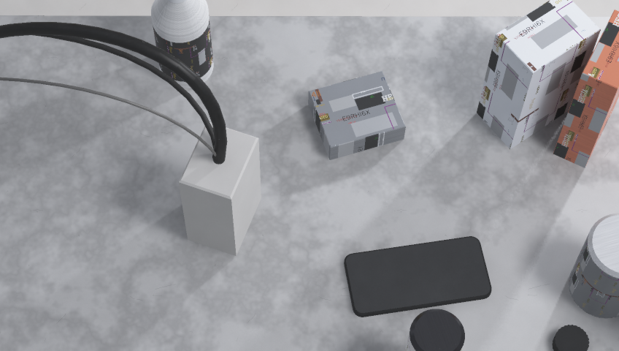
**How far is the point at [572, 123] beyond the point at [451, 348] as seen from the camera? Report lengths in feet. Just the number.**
0.6

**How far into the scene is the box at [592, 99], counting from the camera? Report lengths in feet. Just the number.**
4.5

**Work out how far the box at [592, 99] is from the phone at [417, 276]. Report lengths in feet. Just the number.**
0.9

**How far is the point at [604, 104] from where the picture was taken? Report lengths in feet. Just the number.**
4.5

